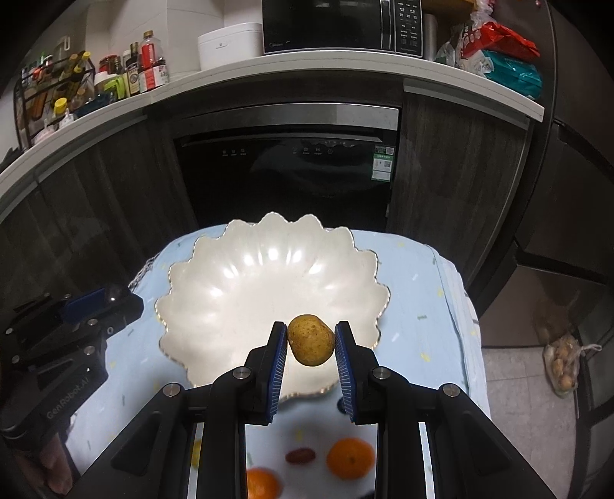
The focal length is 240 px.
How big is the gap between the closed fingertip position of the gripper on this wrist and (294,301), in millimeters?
199

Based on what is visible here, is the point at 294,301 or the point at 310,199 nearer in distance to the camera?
the point at 294,301

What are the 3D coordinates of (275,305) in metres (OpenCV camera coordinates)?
(-0.050, 0.057, 0.323)

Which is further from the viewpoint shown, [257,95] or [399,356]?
[257,95]

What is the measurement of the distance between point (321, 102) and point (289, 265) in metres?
0.343

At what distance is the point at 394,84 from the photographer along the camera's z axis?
0.343 metres

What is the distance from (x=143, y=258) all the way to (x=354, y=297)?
1.950ft

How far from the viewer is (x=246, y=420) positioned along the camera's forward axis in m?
0.066

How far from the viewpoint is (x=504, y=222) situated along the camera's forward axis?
0.471 meters

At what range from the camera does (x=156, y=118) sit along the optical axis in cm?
46.2

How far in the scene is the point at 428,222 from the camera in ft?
1.800

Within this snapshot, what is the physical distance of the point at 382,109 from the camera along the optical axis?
38.6 centimetres

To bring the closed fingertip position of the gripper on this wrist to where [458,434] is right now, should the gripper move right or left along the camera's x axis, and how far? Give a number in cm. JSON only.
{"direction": "right", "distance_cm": 4.3}

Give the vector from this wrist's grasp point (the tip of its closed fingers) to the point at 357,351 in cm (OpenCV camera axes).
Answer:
(1.9, 0.1, -3.4)

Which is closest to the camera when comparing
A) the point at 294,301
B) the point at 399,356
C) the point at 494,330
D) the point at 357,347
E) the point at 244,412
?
the point at 244,412

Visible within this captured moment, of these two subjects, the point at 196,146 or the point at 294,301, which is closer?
the point at 294,301

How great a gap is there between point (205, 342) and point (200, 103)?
1.776 ft

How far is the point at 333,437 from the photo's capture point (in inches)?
7.86

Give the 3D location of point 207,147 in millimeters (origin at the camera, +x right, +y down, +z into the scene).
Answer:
(-275, -309, 526)

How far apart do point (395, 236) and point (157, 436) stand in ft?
1.452

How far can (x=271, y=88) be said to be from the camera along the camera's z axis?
1.306 feet

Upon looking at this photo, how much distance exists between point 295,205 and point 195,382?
0.505 m

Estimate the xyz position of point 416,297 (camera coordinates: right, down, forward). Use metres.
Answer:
(0.156, 0.048, 0.321)

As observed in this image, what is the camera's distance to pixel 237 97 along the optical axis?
0.421m

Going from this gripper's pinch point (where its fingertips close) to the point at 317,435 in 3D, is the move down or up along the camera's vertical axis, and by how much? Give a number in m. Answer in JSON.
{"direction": "down", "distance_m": 0.143}

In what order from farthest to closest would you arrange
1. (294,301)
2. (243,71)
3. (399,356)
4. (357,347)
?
1. (243,71)
2. (294,301)
3. (399,356)
4. (357,347)

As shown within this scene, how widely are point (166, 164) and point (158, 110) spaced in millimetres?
174
